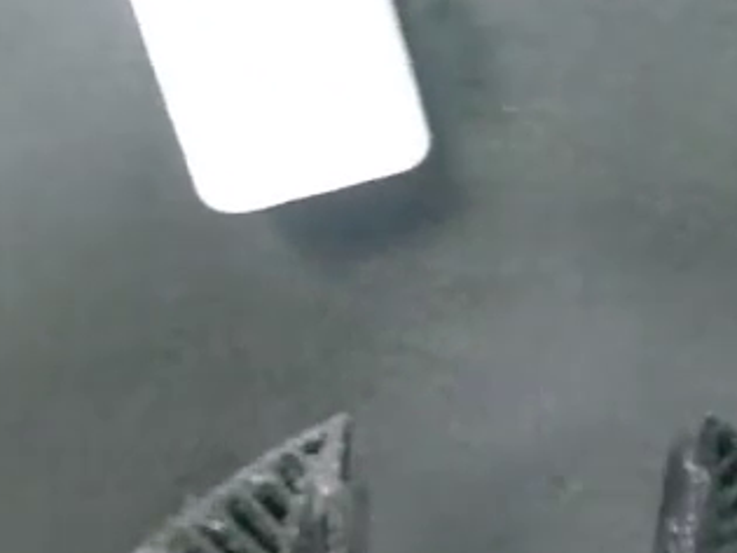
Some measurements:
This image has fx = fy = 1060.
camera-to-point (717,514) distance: 4.3 in.
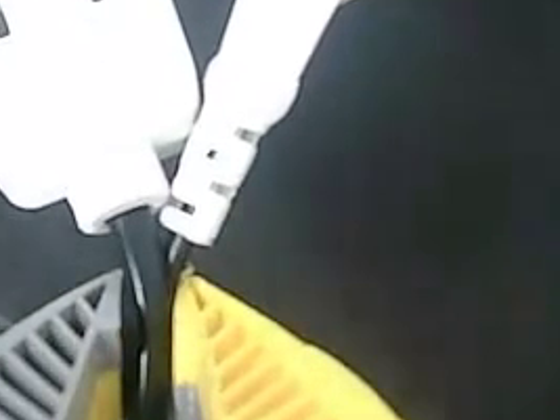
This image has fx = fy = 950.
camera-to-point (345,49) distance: 9.0 in.
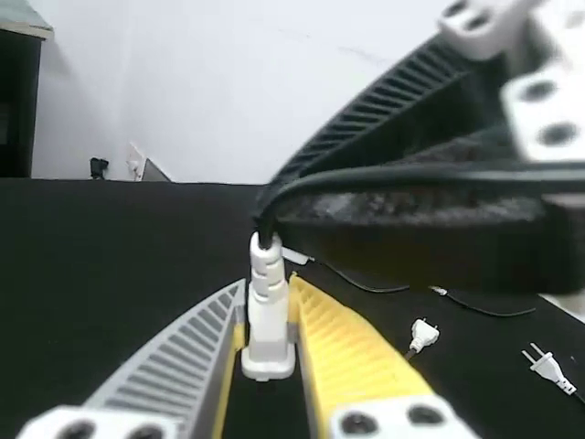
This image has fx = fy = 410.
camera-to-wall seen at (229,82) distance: 33.9 in.
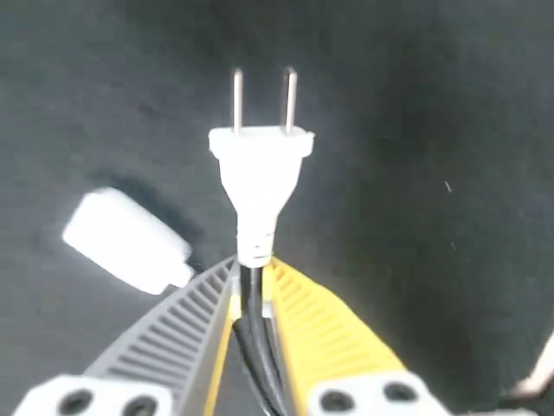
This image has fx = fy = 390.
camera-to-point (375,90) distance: 7.1 in.
